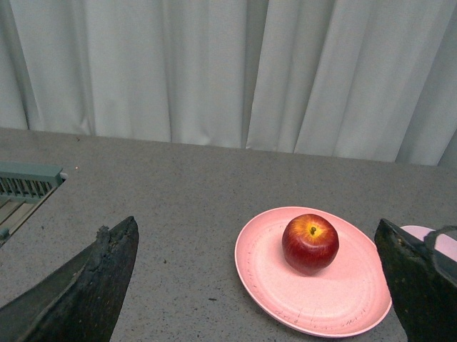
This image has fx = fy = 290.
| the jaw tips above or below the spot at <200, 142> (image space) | Below |
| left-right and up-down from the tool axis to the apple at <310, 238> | Right 10.4 centimeters; down 20.6 centimeters |
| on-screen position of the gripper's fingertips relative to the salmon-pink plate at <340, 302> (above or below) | Above |
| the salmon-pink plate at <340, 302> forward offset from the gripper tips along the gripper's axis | 16.9 centimeters |
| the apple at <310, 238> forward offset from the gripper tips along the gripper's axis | 21.8 centimeters |
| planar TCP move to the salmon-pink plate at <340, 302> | Right 14.3 centimeters; down 27.7 centimeters |
